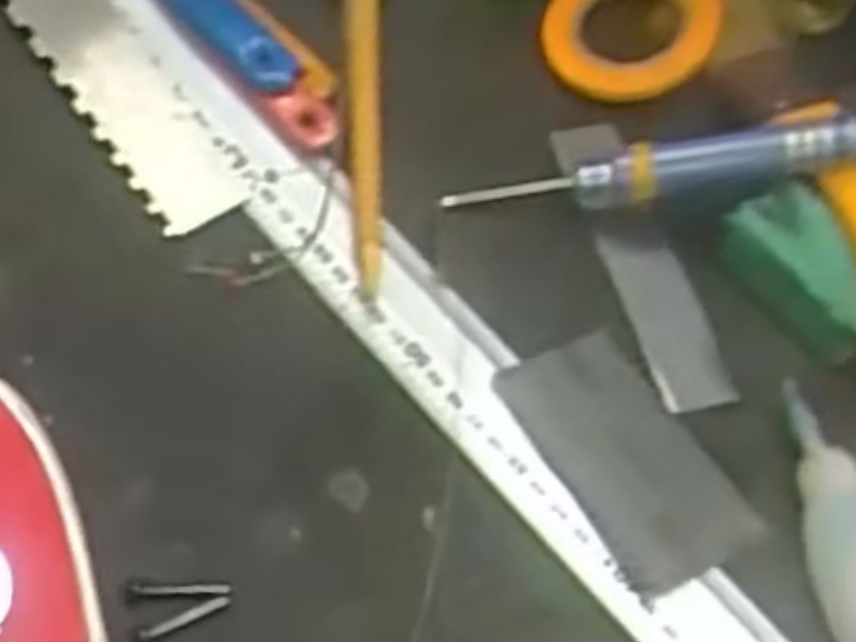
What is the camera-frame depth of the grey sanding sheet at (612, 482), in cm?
41.4
